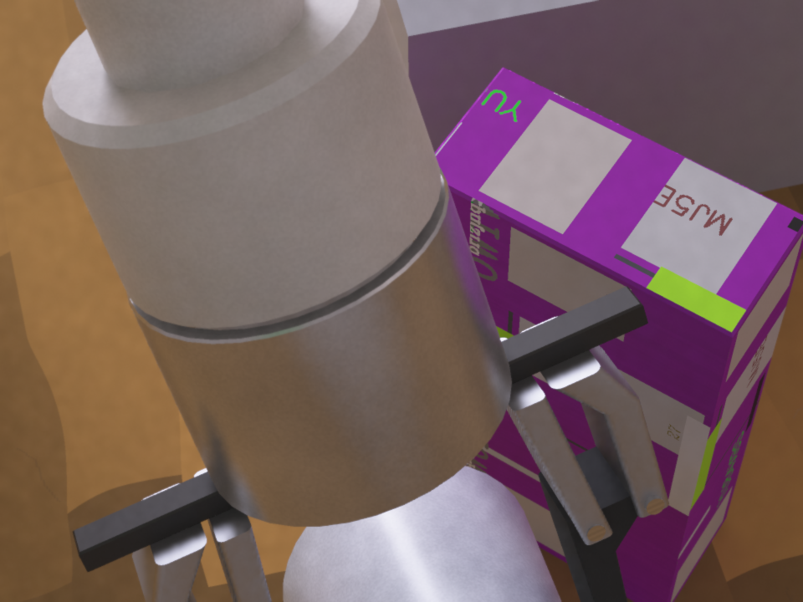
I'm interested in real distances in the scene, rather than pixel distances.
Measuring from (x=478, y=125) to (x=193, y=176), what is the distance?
155 mm

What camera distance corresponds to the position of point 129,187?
364 millimetres

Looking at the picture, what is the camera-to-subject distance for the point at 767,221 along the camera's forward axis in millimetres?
483

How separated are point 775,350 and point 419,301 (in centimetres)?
29.7

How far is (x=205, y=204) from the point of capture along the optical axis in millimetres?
362

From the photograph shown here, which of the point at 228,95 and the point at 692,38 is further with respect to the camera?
the point at 692,38

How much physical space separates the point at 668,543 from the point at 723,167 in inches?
6.36

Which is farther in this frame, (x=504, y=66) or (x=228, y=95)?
(x=504, y=66)

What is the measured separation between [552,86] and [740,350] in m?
0.15

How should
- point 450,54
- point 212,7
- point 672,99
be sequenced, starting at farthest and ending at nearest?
point 672,99
point 450,54
point 212,7

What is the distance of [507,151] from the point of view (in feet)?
1.63

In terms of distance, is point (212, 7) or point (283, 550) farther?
point (283, 550)

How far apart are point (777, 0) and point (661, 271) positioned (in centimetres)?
16.2

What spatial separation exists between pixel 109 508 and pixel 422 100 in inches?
6.45

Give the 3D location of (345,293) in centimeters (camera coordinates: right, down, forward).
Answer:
(-1.1, -0.2, 37.8)

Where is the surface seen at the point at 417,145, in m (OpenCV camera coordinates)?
(0.003, -0.030, 0.385)

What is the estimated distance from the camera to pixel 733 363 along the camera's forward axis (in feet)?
1.59

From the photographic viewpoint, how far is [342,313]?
378mm

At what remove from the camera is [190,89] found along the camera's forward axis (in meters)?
0.36

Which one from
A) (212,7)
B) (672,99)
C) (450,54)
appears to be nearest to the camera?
(212,7)

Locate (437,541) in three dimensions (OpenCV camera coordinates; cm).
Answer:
(0.9, 6.0, 49.0)

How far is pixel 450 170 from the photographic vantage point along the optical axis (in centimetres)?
49.3

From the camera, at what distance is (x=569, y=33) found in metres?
0.59
